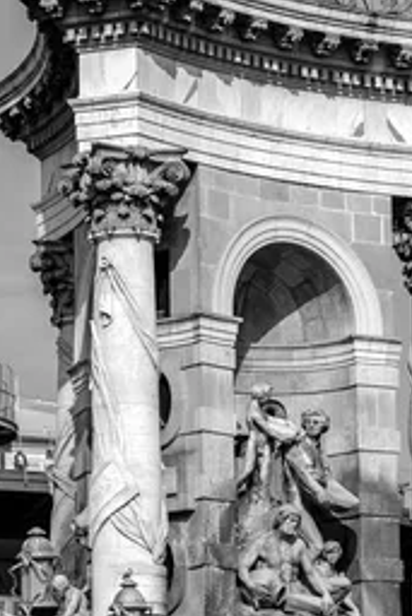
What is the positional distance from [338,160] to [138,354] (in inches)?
231

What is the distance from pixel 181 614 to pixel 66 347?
19.7 feet

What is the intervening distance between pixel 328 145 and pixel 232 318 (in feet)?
11.6

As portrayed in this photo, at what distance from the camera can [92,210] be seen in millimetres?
45168

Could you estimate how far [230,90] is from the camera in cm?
4721

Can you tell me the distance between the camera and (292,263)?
48.6 m

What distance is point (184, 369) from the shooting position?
4608 cm

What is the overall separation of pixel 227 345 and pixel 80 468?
293 cm

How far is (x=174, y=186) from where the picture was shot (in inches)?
1791

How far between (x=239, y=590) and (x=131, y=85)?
729 centimetres

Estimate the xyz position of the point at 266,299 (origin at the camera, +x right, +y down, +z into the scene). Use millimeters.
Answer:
(909, -127, 48986)

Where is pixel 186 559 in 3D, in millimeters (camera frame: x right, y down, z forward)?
(-269, 3515, 45468)

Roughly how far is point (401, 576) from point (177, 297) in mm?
5513

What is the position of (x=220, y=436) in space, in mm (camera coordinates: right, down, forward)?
(205, 1826, 46074)

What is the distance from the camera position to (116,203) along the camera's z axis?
44.9 m

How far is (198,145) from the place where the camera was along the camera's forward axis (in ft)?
153

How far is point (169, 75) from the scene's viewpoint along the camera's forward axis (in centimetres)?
4614

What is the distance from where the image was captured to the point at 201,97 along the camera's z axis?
4671 centimetres
